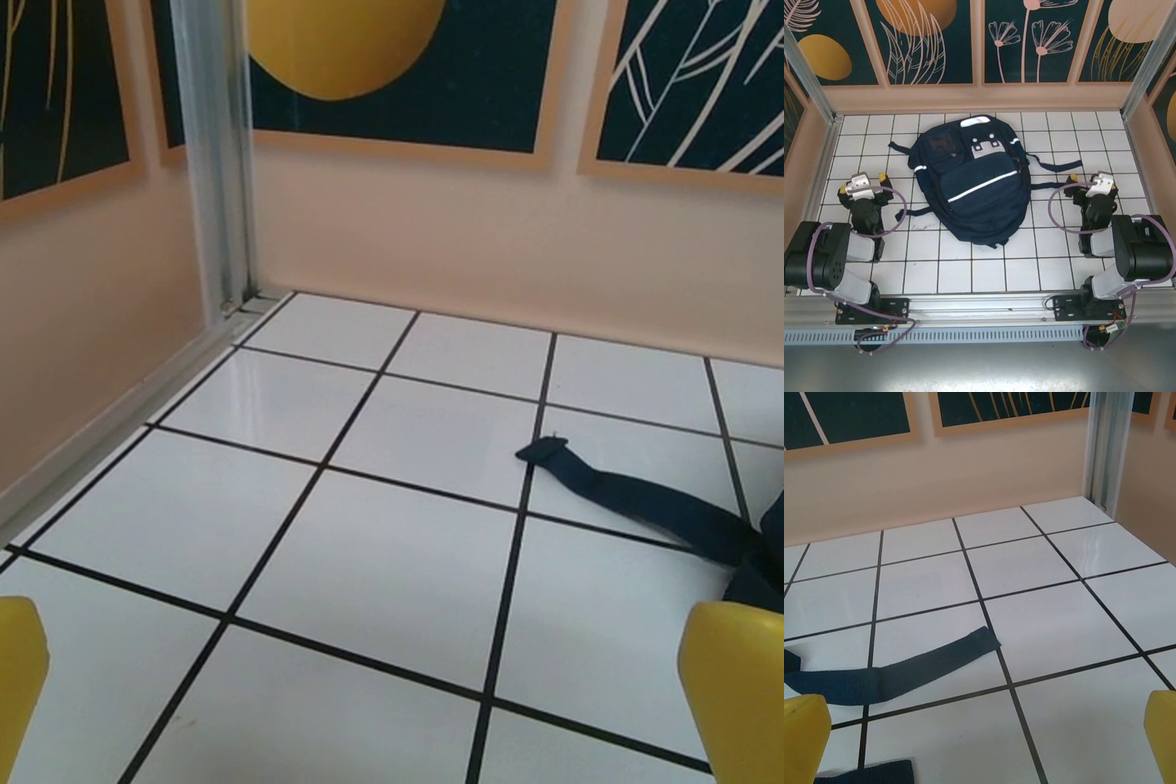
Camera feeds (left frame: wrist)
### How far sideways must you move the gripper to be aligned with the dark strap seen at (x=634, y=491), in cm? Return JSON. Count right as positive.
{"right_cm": 12.9}

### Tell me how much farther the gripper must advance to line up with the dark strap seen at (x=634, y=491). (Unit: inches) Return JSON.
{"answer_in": 7.2}

